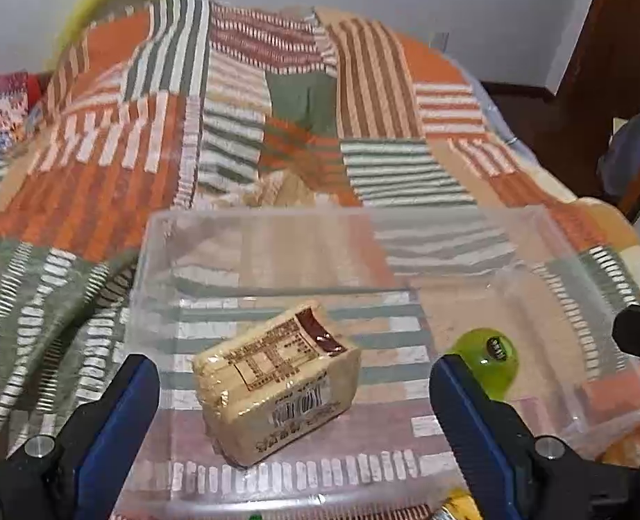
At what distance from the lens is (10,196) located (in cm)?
33.6

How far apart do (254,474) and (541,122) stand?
88.08 inches

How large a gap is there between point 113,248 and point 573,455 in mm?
269

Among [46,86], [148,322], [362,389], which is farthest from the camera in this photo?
[46,86]

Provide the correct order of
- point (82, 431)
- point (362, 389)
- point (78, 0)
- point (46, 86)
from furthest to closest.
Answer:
1. point (78, 0)
2. point (46, 86)
3. point (362, 389)
4. point (82, 431)

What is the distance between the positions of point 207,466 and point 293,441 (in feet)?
0.16

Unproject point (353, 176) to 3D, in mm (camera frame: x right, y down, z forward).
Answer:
(41, -100, 505)

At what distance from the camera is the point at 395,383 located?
247 mm

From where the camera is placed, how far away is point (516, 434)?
3.12 inches

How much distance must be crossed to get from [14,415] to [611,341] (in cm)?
34.7

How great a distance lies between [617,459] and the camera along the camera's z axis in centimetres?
18.9

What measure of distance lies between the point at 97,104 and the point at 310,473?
1.480 feet

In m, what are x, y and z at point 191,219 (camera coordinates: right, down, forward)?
(-0.071, -0.022, 0.227)

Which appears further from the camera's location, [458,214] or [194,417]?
[458,214]

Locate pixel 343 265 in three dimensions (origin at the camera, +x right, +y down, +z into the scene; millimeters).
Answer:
(15, 4, 276)

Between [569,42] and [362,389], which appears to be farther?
[569,42]

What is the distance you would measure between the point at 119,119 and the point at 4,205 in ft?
0.52

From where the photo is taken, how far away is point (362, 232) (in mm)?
249

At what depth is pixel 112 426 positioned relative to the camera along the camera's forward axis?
0.260ft

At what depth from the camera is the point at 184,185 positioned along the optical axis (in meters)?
0.40

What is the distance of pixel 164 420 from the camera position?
21.1 cm

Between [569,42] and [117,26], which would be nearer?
[117,26]

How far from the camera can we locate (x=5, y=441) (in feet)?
0.59
